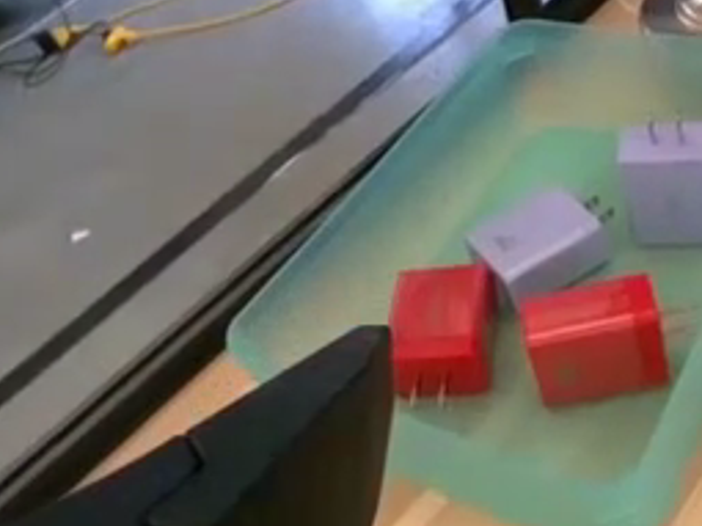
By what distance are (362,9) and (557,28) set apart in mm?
2144

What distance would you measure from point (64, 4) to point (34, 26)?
0.153 metres

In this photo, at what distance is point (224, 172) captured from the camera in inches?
84.49

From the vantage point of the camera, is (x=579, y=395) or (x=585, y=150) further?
(x=585, y=150)

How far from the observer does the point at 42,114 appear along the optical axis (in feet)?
8.644

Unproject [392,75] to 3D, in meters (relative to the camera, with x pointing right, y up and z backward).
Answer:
(0.109, 0.467, -2.218)

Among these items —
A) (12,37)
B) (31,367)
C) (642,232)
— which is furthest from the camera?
(12,37)

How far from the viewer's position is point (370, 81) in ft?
7.302

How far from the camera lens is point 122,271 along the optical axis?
1997mm

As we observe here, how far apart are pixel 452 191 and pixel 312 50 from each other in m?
2.032

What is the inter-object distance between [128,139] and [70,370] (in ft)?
2.548

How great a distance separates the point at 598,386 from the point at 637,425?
0.022 m

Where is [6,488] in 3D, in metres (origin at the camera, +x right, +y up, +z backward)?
(-0.149, -0.099, -0.432)

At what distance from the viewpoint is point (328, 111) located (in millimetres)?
2190

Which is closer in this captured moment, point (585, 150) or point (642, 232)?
point (642, 232)

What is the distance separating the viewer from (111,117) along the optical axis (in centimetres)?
250.2

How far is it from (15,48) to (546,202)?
2.904 meters

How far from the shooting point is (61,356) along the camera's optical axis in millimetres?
1862

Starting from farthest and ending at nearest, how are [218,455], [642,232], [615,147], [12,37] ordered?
1. [12,37]
2. [615,147]
3. [642,232]
4. [218,455]

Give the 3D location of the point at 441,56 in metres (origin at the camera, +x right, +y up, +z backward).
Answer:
(0.233, 0.521, -2.221)

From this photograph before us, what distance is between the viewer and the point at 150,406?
0.456 m

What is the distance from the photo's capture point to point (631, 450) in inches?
13.90

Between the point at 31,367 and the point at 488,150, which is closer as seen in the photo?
the point at 488,150
